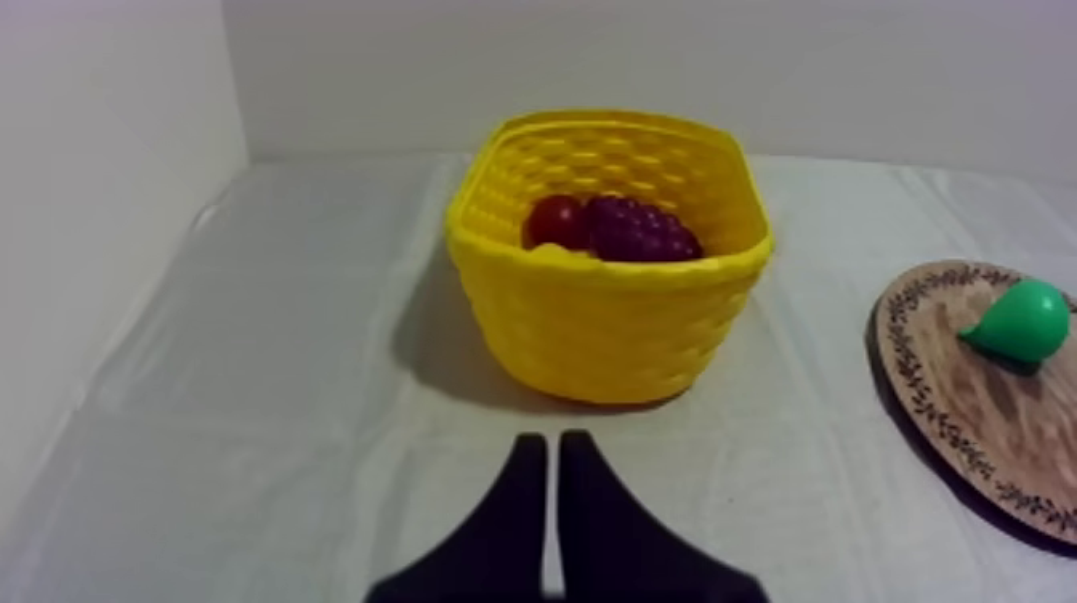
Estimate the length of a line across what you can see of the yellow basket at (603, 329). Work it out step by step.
Physical size ≈ 16.9 cm
Opposite edges: (452, 257), (768, 257)
Size in the image = 768 - 452 = 316 px
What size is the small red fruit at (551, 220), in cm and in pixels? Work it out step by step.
Physical size ≈ 4.5 cm
Opposite edges: (528, 220), (586, 222)
Size in the image = √((586 - 528)² + (222 - 220)²) = 58 px
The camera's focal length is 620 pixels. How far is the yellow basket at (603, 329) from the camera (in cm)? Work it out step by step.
Distance = focal length · physical size / size in the image = 620 · 16.9 / 316 = 33.2 cm
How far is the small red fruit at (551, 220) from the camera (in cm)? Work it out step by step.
Distance = focal length · physical size / size in the image = 620 · 4.5 / 58 = 48.1 cm
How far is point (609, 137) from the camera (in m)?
0.489
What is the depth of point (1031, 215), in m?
0.563
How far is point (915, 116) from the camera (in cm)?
63.8
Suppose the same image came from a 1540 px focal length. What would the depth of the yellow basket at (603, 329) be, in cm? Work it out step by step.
Distance = focal length · physical size / size in the image = 1540 · 16.9 / 316 = 82.4 cm
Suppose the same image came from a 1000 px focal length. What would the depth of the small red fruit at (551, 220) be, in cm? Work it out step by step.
Distance = focal length · physical size / size in the image = 1000 · 4.5 / 58 = 77.6 cm
